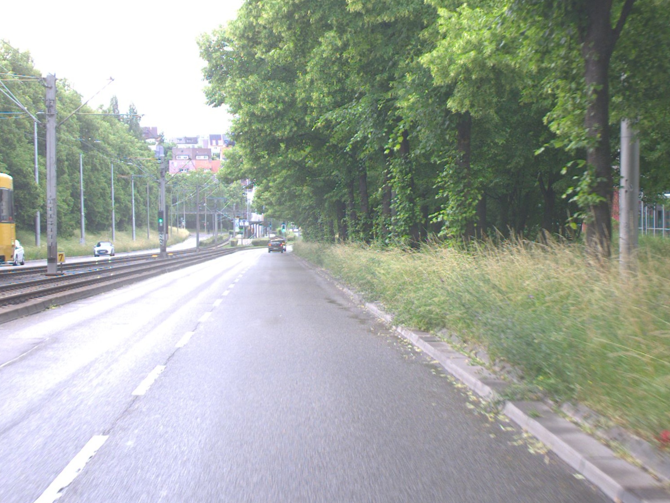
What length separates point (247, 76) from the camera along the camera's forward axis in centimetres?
4833

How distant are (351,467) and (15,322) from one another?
606 inches

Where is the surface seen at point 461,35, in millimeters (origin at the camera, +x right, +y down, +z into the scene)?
(1935, -3270, 23544)

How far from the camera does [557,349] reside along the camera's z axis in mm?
12495

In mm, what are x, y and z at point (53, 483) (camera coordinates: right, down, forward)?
(-1668, 1367, 9073)

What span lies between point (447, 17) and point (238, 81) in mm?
24262

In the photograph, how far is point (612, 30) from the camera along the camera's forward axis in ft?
55.6

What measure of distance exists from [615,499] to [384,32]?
22398mm

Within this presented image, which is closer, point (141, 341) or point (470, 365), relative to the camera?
point (470, 365)

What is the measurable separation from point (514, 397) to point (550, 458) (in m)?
2.30

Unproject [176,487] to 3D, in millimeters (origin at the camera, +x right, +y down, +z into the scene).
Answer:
(-937, 1383, 9063)

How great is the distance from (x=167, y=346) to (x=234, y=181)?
56226mm

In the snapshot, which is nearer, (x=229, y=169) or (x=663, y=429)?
(x=663, y=429)

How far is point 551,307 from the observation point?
48.5 ft

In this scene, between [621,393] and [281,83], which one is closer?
[621,393]

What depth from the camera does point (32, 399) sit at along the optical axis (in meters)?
13.6

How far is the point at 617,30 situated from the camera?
16969mm

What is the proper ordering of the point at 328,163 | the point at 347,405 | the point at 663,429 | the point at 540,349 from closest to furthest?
the point at 663,429 < the point at 540,349 < the point at 347,405 < the point at 328,163

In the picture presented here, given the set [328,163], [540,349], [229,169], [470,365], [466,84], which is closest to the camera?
[540,349]

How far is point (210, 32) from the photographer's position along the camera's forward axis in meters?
48.5

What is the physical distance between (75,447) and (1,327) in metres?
13.1

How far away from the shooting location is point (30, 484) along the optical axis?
8930 mm

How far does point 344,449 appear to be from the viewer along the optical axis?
10785 mm
